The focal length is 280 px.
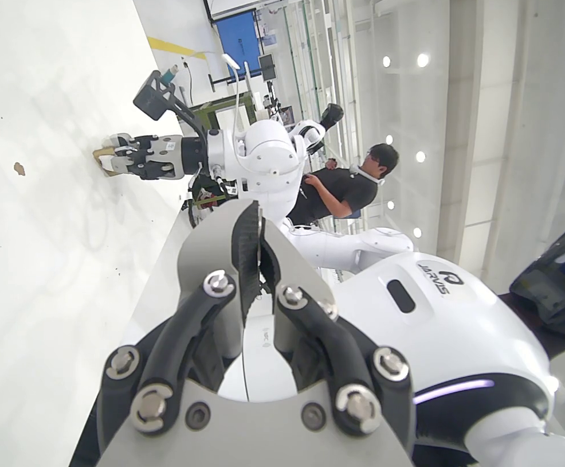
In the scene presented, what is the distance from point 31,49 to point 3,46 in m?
0.045

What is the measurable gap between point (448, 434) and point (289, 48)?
6.181 meters

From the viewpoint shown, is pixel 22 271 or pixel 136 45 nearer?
pixel 22 271

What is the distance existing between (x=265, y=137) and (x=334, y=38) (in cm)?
590.1

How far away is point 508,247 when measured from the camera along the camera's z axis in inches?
145.58

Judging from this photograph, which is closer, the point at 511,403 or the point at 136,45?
the point at 511,403

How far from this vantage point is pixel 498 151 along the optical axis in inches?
133.16

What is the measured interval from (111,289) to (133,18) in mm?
619

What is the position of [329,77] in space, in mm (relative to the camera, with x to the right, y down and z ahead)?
(948, -3097, 5357)

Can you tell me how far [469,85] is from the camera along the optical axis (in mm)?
3435

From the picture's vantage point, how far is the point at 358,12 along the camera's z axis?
4.747 meters

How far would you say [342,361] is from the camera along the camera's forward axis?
0.235ft

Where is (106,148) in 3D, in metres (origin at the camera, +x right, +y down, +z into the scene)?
(-0.261, -0.125, 0.379)

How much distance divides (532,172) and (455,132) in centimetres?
114.7

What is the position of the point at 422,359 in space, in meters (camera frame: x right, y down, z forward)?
(0.179, 0.161, 0.361)

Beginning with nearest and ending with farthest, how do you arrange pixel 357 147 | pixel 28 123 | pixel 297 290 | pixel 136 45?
pixel 297 290, pixel 28 123, pixel 136 45, pixel 357 147

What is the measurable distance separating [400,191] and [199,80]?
4202mm

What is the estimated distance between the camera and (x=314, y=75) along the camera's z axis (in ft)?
17.492

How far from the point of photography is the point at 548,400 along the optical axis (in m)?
0.336

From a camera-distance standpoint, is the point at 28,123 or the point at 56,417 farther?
the point at 28,123

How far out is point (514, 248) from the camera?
3.619m

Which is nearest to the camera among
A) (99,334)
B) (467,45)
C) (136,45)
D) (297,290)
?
(297,290)

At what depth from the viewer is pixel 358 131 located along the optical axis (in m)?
5.599
